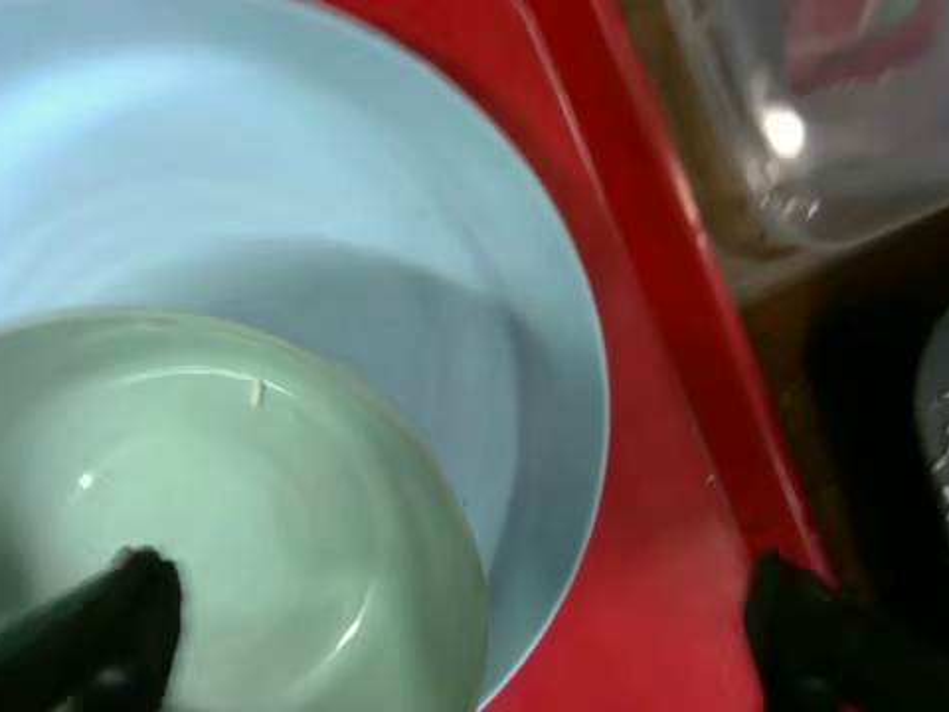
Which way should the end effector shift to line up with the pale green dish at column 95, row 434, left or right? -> That's left.
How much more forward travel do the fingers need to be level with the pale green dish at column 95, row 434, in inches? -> Approx. 1.8 inches.
